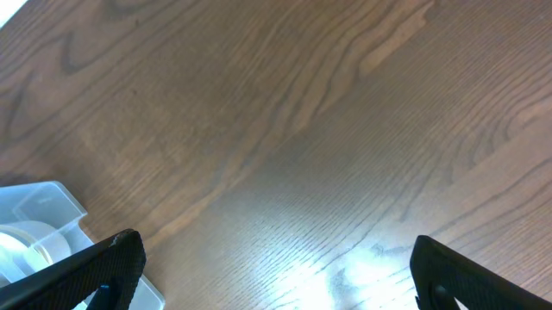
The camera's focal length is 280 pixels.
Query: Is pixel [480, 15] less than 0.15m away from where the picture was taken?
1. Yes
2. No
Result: 2
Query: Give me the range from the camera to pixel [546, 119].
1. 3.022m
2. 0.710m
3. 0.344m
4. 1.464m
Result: 3
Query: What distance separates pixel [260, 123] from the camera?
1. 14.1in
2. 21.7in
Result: 1
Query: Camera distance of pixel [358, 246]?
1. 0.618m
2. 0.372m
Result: 2
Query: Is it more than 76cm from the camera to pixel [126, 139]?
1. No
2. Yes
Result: 1
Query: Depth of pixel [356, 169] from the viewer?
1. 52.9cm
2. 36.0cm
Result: 2
